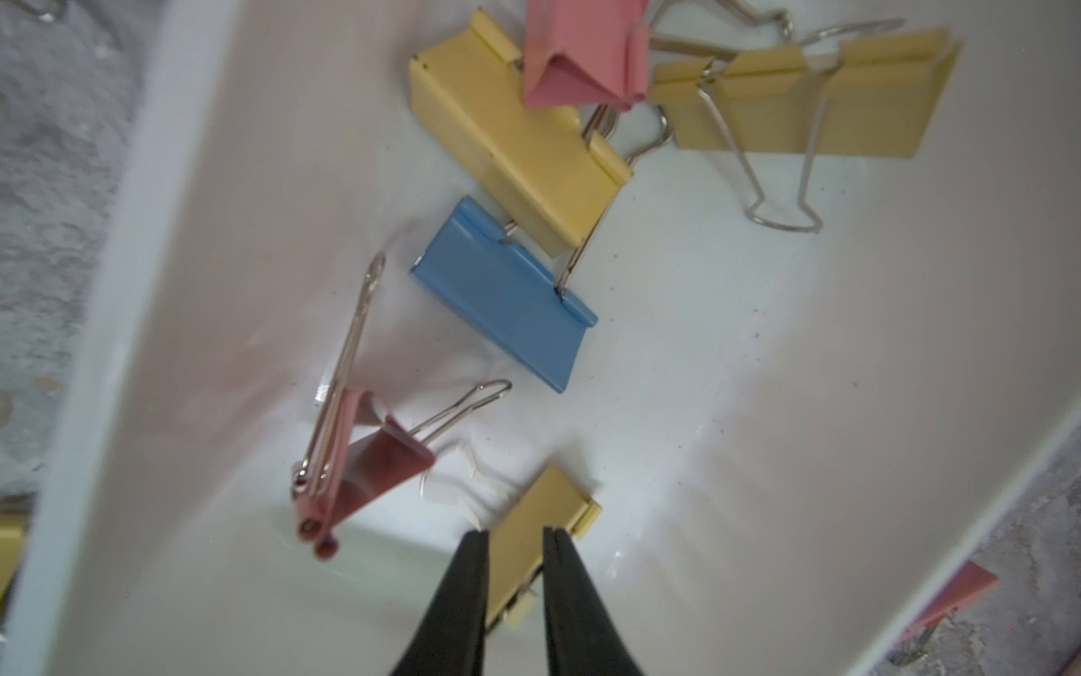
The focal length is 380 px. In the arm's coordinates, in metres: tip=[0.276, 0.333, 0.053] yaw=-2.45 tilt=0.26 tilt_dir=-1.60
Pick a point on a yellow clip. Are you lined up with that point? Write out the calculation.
Yellow clip: pixel (539, 515)
Going straight down, the gripper lands at: (503, 460)
Offset right in the image ≈ 0.012 m
Offset up in the image ≈ -0.017 m
Image right, in the arm's axes = (cos(yaw), sin(yaw)) = (cos(-2.45), sin(-2.45)) = (-0.770, -0.638)
Image up, in the arm's axes = (-sin(yaw), cos(yaw)) = (0.638, -0.770)
Move = offset right × image right + offset up × image up = 0.012 × (-0.770, -0.638) + (-0.017) × (0.638, -0.770) = (-0.020, 0.005) m
Goal = tip + move = (0.276, 0.333) + (-0.020, 0.005) = (0.256, 0.338) m
Distance to move = √((-0.020)² + 0.005²) = 0.021 m
Lined up (within 0.02 m)? 0.021 ≥ 0.02, so no
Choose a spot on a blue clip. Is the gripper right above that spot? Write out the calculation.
Blue clip: pixel (503, 293)
Going straight down, the gripper lands at: (503, 460)
Offset right in the image ≈ -0.001 m
Offset up in the image ≈ 0.057 m
Image right, in the arm's axes = (cos(yaw), sin(yaw)) = (cos(-2.45), sin(-2.45)) = (-0.770, -0.638)
Image up, in the arm's axes = (-sin(yaw), cos(yaw)) = (0.638, -0.770)
Move = offset right × image right + offset up × image up = -0.001 × (-0.770, -0.638) + 0.057 × (0.638, -0.770) = (0.037, -0.043) m
Goal = tip + move = (0.276, 0.333) + (0.037, -0.043) = (0.313, 0.290) m
Distance to move = √(0.037² + (-0.043)²) = 0.057 m
Lined up (within 0.02 m)? 0.057 ≥ 0.02, so no
